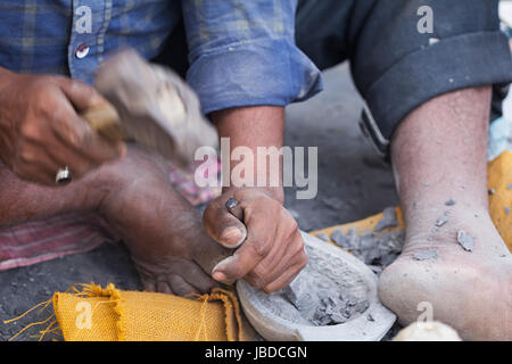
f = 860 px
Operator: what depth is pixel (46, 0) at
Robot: About 104.2 cm.
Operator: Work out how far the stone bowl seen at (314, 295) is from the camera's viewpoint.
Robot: About 105.5 cm.
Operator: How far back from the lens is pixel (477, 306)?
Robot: About 94.8 cm.
